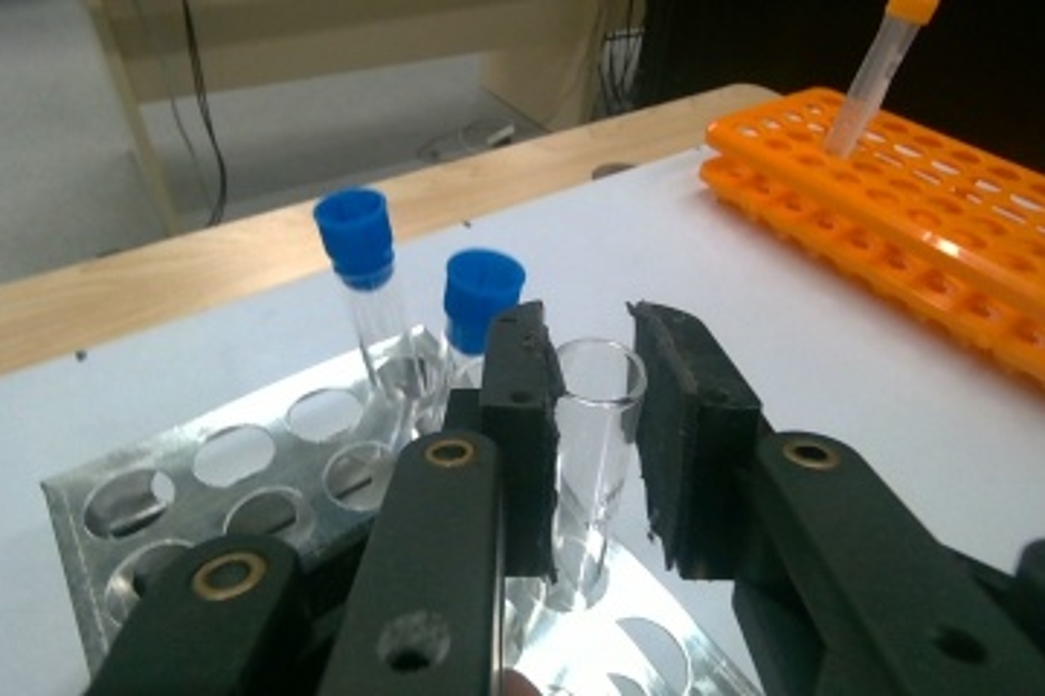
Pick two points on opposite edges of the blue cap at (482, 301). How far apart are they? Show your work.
Physical size ≈ 1.4 cm
Endpoints: (445, 301), (515, 301)
Apparent size = 515 − 445 = 70 px
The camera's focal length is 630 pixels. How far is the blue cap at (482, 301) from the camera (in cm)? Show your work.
Distance from the camera = focal length × physical size / apparent size = 630 × 1.4 / 70 = 12.6 cm
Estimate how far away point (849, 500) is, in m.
0.063
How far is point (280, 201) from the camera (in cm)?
160.0
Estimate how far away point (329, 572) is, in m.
0.068
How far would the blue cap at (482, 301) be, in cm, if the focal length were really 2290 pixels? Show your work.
Distance from the camera = focal length × physical size / apparent size = 2290 × 1.4 / 70 = 45.8 cm
